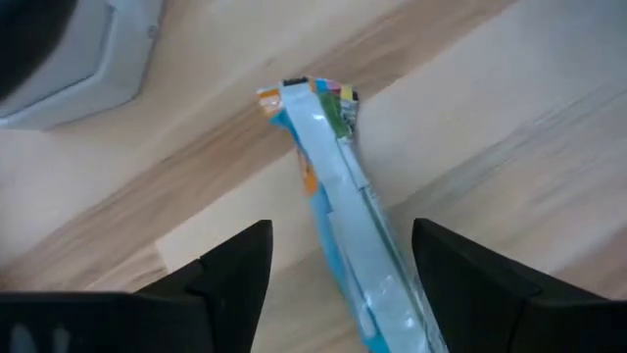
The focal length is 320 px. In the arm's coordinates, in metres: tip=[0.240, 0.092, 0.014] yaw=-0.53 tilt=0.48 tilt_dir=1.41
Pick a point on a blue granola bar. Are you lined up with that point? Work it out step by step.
Blue granola bar: at (342, 226)
Spot straight below the gripper: (349, 231)
Error right in the image ≈ -0.003 m
Error up in the image ≈ 0.002 m
Image right, in the arm's axes = (cos(yaw), sin(yaw)) = (cos(-0.53), sin(-0.53)) = (0.863, -0.506)
Image up, in the arm's axes = (-sin(yaw), cos(yaw)) = (0.506, 0.863)
Move = error right * image right + error up * image up = -0.003 * (0.863, -0.506) + 0.002 * (0.506, 0.863) = (-0.002, 0.003) m
Target = tip + move = (0.240, 0.092) + (-0.002, 0.003) = (0.238, 0.095) m
Length of the move = sqrt((-0.002)^2 + 0.003^2) = 0.004 m
Lined up (within 0.02 m)? 0.004 < 0.02, so yes
